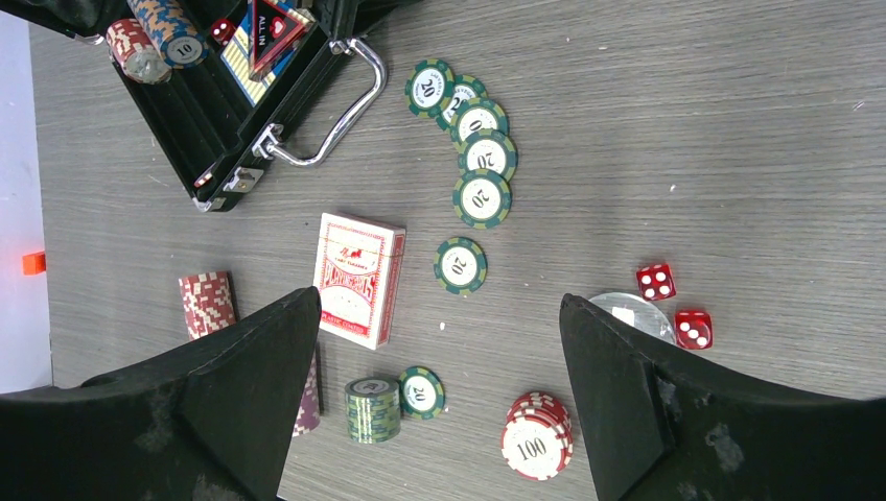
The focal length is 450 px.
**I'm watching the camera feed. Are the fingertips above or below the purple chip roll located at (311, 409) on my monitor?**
Above.

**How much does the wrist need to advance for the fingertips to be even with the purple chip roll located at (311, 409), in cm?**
Roughly 5.1 cm.

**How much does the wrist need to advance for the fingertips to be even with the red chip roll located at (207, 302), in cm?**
Roughly 13.5 cm.

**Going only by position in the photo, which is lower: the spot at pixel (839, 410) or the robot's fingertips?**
The spot at pixel (839, 410).

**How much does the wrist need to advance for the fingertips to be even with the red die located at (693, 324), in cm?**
Roughly 4.1 cm.

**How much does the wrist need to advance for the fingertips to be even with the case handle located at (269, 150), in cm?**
Roughly 19.7 cm.

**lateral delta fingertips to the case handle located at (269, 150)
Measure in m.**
Left by 0.133 m.

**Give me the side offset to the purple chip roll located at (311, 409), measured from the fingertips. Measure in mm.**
Left by 106 mm.

